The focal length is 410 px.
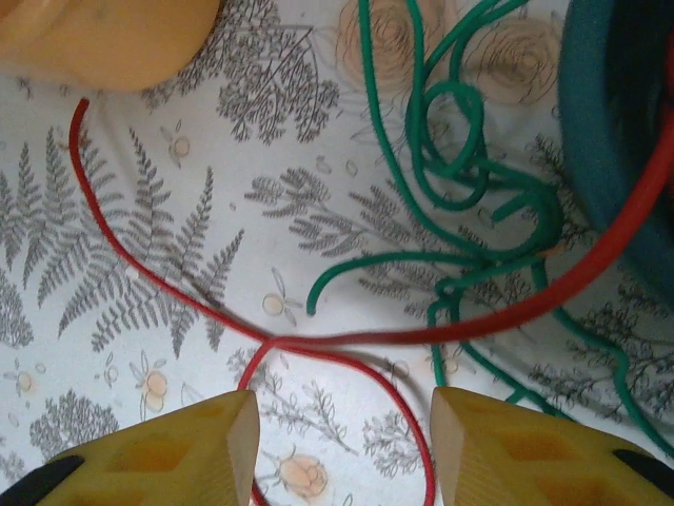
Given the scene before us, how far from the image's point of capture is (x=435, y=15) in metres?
0.13

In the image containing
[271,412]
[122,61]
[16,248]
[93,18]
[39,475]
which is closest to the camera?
[39,475]

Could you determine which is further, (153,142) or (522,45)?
(153,142)

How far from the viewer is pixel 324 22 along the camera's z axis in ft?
0.47

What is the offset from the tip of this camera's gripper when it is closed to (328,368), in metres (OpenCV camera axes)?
(-0.006, 0.006, 0.055)

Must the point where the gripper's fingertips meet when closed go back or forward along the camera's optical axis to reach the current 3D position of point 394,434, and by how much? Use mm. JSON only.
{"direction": "forward", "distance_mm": 49}

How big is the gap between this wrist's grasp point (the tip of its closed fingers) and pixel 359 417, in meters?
0.06

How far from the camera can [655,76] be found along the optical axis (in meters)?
0.11

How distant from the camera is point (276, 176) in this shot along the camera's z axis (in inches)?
5.96

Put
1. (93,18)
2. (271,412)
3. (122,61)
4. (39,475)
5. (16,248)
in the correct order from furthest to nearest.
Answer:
(16,248), (271,412), (122,61), (93,18), (39,475)

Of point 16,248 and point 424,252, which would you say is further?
point 16,248

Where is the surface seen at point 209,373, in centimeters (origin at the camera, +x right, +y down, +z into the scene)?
(-5.3, 4.9, 16.5)

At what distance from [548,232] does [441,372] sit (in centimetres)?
5.5

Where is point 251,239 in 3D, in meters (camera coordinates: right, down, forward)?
(-0.034, -0.005, 0.156)

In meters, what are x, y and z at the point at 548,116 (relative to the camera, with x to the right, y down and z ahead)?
(0.062, -0.041, 0.122)

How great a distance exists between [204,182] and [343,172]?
5.7 centimetres

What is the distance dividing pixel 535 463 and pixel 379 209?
93 mm

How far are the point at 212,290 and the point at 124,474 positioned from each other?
106 mm

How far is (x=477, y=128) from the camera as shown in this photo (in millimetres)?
119

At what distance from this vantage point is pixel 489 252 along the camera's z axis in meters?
0.13

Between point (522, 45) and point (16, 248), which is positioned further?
point (16, 248)

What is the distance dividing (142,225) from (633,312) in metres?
0.18

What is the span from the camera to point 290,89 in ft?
0.48

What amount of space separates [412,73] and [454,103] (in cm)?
1.7

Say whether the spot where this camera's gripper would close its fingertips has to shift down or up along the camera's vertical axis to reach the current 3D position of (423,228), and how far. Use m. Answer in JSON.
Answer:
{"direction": "up", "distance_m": 0.044}

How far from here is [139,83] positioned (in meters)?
0.15

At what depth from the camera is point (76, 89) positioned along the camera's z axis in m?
0.18
